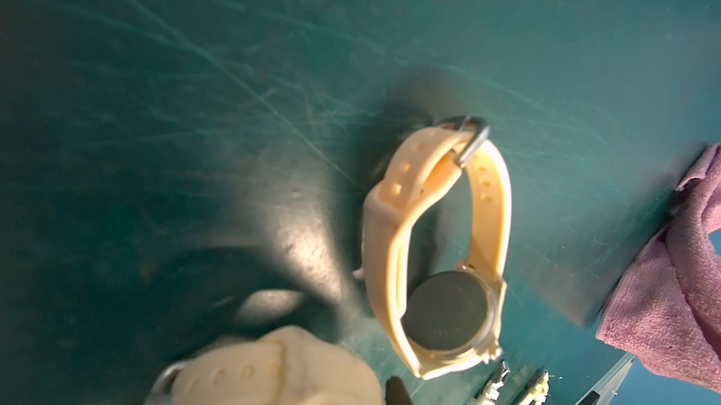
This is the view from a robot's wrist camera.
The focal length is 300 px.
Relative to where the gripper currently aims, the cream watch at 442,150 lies 2.1 cm right and 6.7 cm up.
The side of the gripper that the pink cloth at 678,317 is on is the right.
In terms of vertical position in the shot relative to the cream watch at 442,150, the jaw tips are further down.
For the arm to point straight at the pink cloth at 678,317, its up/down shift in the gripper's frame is 9.6 cm down.
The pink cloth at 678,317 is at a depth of 24.9 cm.
